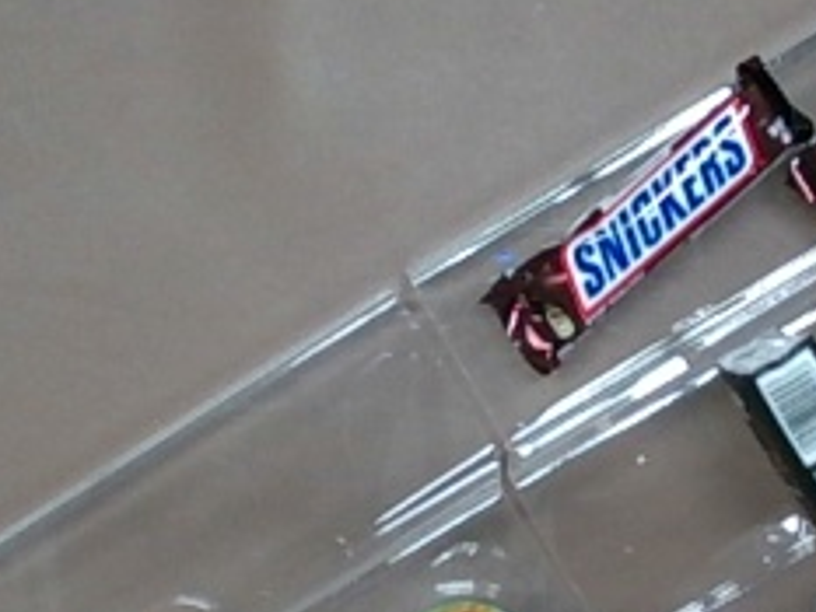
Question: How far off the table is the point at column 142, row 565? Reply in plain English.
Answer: It's 0.0 cm up.

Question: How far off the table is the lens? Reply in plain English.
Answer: The camera is at 55.9 cm.

